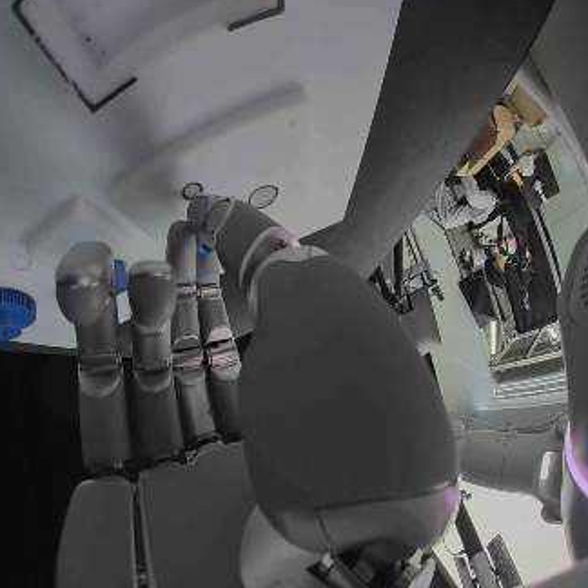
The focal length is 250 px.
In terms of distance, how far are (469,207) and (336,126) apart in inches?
111.47

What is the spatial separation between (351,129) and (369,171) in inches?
2.76

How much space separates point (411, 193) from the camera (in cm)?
28.6

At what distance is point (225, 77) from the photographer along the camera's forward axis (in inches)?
3.35

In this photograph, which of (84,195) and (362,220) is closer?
(84,195)

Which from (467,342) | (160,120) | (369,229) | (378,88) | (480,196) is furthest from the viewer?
(467,342)

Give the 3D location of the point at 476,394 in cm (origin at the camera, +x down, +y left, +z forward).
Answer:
(114.4, -268.4, 293.1)

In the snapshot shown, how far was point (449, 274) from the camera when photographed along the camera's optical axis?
2.988 m

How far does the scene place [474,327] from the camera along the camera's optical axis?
2942 millimetres

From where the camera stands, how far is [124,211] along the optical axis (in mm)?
114

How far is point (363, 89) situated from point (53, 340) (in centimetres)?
35.7

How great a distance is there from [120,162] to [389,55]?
14.5 cm

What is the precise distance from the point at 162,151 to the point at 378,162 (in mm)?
176

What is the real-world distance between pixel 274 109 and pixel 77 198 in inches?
4.28

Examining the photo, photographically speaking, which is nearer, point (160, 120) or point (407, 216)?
point (160, 120)

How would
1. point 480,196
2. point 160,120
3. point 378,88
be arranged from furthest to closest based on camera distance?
point 480,196
point 378,88
point 160,120

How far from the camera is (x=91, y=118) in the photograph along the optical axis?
6.8 centimetres

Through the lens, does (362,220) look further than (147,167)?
Yes

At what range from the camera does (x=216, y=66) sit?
0.079 meters

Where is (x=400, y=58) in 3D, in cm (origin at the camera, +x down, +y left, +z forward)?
(-10.8, -6.5, 11.1)

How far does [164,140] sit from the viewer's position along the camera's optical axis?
0.096m

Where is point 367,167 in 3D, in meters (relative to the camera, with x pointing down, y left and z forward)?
(-0.089, -0.066, 0.202)

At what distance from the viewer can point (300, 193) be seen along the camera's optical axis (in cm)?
18.1
